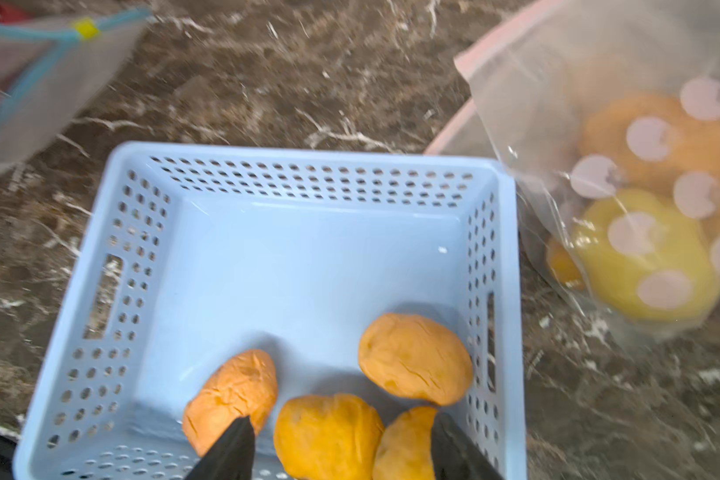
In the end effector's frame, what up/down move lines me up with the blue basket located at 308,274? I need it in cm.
Down 5.7cm.
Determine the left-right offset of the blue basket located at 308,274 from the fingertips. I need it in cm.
Left 3.6cm.
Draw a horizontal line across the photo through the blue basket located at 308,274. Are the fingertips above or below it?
Below.
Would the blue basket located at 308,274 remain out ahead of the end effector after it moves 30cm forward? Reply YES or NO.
NO.
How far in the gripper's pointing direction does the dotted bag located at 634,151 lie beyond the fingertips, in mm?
124mm.
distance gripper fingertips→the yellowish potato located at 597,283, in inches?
8.1in.
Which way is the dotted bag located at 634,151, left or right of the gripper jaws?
Right.
